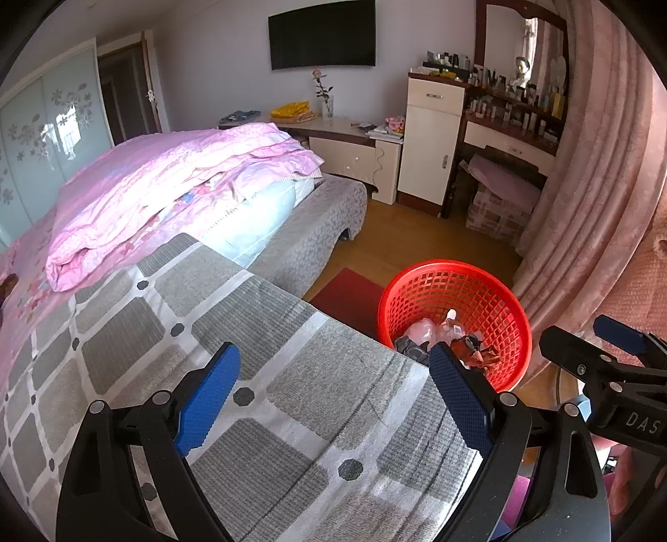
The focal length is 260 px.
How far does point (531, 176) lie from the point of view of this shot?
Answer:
The camera's distance to point (531, 176) comes out to 1.00 metres.
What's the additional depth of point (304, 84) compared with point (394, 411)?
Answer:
The distance from the camera to point (304, 84) exceeds that to point (394, 411) by 1.41 metres.
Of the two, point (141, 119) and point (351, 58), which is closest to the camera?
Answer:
In the comparison between point (141, 119) and point (351, 58), the closer to the camera is point (351, 58).
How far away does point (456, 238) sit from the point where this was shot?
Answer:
The range from the camera to point (456, 238) is 1.26 metres.
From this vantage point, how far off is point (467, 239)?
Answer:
Point (467, 239) lies at roughly 1.25 metres from the camera.
